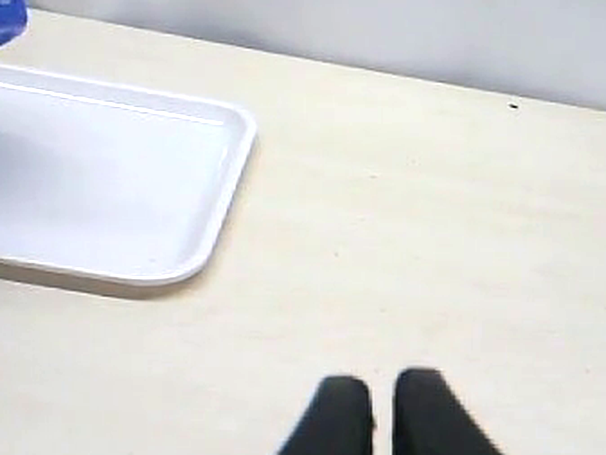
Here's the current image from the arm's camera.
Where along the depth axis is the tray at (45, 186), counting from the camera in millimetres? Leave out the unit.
499
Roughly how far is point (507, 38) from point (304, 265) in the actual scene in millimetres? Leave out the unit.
301
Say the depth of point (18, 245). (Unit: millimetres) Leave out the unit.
451
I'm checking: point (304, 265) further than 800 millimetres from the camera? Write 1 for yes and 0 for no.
0
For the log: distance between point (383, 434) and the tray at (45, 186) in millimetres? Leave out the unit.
242
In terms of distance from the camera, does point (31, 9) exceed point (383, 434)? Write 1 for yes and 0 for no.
1
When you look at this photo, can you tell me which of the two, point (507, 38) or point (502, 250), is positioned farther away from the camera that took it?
point (507, 38)
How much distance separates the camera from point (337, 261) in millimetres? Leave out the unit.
477
